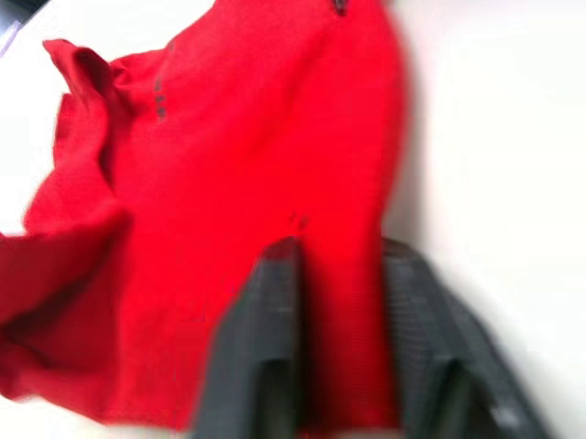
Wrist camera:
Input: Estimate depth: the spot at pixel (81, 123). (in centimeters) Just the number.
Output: 21.7
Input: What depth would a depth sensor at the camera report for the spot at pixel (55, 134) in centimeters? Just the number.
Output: 23.4
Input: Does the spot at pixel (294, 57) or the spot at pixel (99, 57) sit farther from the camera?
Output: spot at pixel (99, 57)
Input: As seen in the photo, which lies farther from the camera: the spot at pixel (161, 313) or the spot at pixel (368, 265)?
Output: spot at pixel (161, 313)
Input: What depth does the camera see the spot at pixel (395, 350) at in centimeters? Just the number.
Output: 6.6
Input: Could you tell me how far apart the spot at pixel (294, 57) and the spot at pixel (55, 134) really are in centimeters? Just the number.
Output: 18.8
